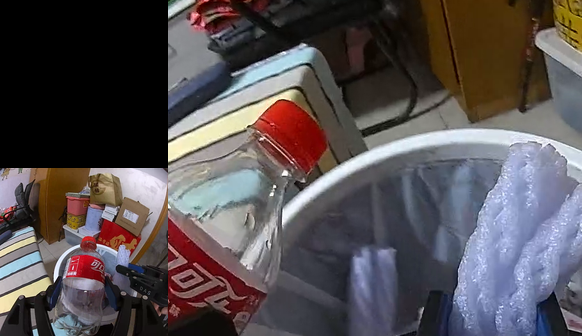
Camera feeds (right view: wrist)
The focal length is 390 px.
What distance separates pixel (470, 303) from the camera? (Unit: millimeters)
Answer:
~103 millimeters
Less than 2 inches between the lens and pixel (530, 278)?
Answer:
nope
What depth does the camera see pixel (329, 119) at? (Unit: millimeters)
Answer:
~446 millimeters
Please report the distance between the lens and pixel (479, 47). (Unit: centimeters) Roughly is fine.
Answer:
~91 centimeters
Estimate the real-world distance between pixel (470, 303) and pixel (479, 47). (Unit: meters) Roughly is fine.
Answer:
~0.90 meters
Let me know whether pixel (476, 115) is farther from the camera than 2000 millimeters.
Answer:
nope
